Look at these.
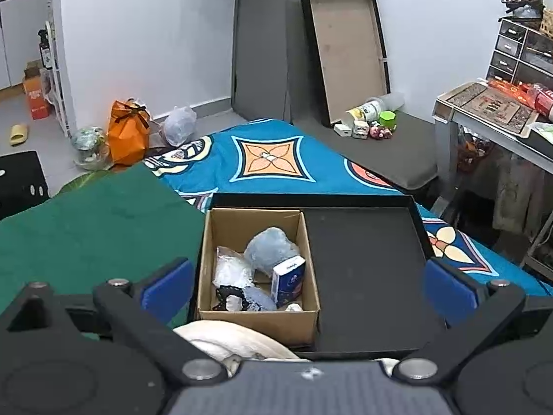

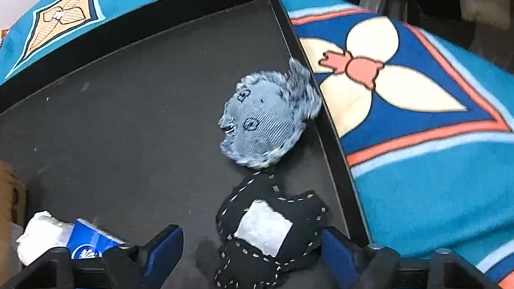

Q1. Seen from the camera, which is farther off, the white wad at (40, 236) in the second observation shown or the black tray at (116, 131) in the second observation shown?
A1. The black tray is further.

